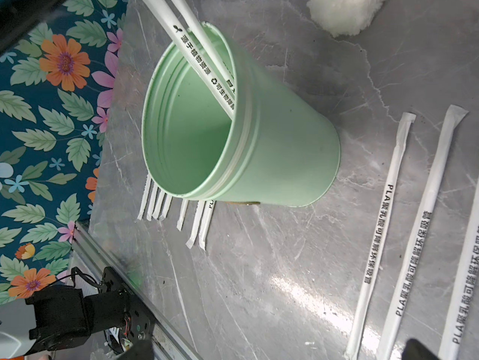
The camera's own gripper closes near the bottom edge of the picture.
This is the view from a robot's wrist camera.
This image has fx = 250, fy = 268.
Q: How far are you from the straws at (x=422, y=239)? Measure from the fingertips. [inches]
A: 7.1 in from the fingertips.
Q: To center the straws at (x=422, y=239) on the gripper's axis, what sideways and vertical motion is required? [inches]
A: It's 5.1 in right and 1.2 in down in the gripper's frame.
